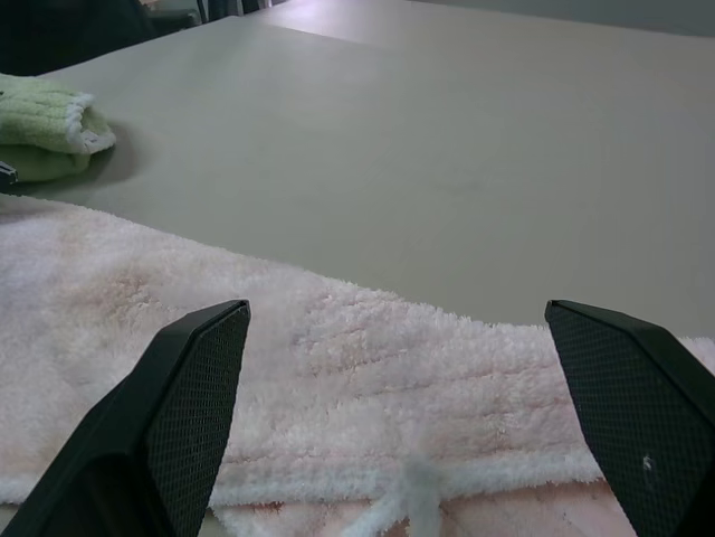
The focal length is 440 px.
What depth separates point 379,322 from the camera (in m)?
0.165

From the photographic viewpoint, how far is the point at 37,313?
0.191 m

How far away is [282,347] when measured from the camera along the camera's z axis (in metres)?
0.170

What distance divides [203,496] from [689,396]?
7.6cm

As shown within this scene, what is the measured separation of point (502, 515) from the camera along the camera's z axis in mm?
130

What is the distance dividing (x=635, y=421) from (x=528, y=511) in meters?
0.077

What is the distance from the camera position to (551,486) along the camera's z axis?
132 millimetres

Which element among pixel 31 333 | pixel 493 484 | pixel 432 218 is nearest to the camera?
pixel 493 484

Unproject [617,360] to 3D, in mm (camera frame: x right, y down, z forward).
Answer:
(46, 16, 76)

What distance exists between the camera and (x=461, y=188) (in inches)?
11.04

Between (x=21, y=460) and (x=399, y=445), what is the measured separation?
0.442 ft

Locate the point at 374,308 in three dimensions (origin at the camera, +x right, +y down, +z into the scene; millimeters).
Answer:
(9, 15, 168)

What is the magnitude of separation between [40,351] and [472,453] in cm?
17.2

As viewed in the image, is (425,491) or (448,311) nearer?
(425,491)

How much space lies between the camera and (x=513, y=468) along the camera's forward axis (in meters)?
0.132

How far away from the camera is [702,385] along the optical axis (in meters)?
0.063

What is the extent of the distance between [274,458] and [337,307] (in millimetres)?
59

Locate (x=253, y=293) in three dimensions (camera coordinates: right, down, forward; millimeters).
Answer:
(-42, 11, 187)

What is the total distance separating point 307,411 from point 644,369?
0.112 m

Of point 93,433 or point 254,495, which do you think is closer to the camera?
point 93,433

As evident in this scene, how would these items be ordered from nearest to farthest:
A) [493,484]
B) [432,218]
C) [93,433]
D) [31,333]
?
[93,433] → [493,484] → [31,333] → [432,218]

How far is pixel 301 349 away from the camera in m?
0.167

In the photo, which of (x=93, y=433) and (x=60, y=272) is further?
(x=60, y=272)
